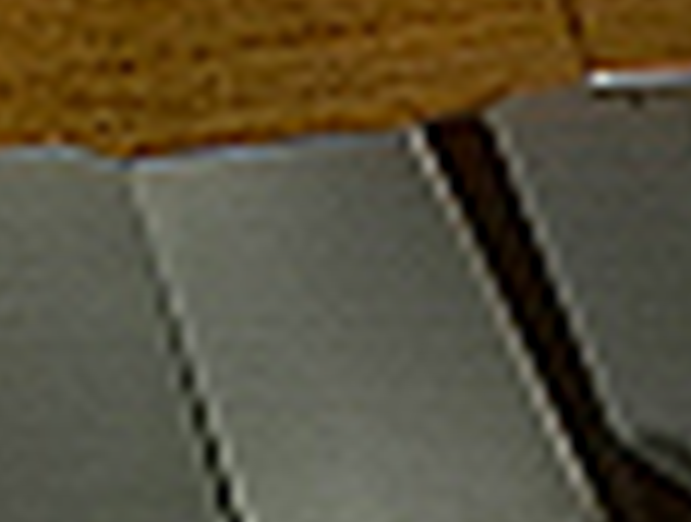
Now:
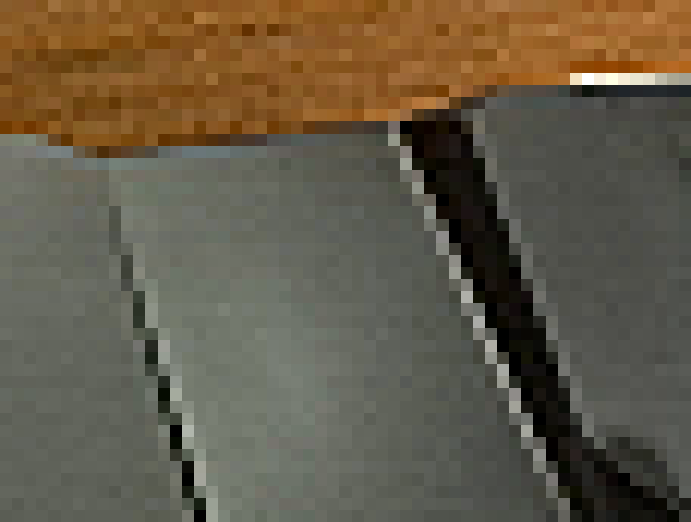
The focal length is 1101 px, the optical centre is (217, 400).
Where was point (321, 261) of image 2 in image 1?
[345, 261]
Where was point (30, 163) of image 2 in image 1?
[54, 171]
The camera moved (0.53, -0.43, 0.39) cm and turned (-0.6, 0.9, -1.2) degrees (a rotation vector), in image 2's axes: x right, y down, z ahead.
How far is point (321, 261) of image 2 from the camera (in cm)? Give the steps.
Same point in image 1: (345, 261)
Lens distortion: small
Corrected for the turn = (345, 261) rotated by (0.6, -0.9, 1.2) degrees = (331, 252)
Disparity in x = 331 − 321 = 10 px
Pixels from centre = 331 − 217 = 114 px
Depth = (focal length × move right − pixels from centre × move ahead) / disparity = (1101 × 0.53 − 114 × 0.39) / 10 = (583.53 − 44.46) / 10 = 539.07 / 10 = 53.9 cm
